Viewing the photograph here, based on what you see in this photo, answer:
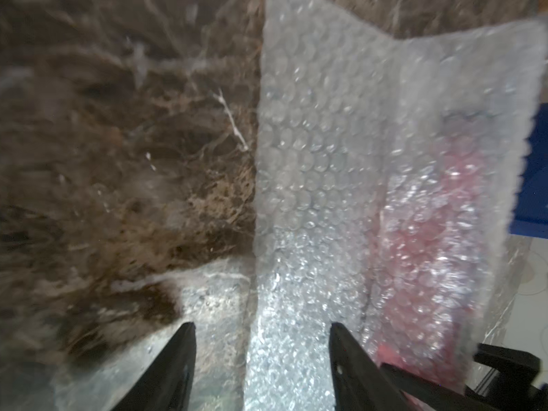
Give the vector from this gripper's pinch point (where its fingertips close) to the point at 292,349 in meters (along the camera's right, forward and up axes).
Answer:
(0.016, 0.052, -0.035)

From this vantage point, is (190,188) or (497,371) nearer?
(190,188)

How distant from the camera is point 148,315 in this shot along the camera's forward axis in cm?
9.3

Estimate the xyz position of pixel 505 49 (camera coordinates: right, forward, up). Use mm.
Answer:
(108, 114, 69)

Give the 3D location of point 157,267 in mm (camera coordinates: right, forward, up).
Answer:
(-48, 92, -24)

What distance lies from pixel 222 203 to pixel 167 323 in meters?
0.055

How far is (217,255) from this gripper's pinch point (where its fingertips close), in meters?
0.037

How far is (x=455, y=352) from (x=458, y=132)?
0.129 m

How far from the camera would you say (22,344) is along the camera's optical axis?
2.82 inches

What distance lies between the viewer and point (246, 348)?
126 millimetres

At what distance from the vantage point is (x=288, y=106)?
111 millimetres

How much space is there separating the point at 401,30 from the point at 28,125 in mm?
189

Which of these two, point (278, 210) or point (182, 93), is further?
point (278, 210)

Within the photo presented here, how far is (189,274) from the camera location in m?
0.100

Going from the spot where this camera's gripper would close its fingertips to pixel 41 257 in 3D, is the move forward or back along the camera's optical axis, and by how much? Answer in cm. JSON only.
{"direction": "back", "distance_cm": 2.5}

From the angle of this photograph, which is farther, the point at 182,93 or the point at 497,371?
the point at 497,371

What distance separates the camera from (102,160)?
0.075 metres

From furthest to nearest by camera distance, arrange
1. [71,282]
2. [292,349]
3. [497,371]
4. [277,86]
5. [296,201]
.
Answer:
1. [497,371]
2. [292,349]
3. [296,201]
4. [277,86]
5. [71,282]

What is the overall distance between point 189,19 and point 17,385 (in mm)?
133

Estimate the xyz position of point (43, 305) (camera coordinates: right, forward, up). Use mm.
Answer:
(-78, 73, -32)

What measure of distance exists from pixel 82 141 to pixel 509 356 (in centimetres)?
27.4

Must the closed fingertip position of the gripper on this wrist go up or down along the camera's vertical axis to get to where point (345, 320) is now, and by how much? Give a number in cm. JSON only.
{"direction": "down", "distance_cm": 2.9}

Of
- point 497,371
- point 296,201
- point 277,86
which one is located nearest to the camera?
point 277,86

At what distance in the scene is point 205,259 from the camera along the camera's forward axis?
0.103m

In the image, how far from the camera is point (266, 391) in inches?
5.56

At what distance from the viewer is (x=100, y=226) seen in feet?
0.256

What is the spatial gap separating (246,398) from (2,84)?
166 mm
